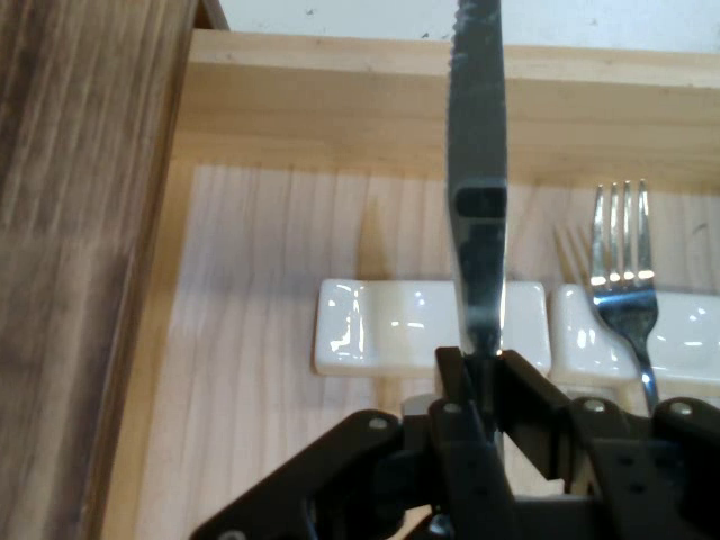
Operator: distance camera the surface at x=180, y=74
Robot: About 25.7 centimeters.
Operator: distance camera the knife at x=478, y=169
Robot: About 16.7 centimeters.
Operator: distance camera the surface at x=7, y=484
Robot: About 20.9 centimeters.
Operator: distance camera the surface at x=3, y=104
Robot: About 24.4 centimeters.
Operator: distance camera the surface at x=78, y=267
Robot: About 22.8 centimeters.
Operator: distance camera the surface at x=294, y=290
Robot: About 33.7 centimeters.
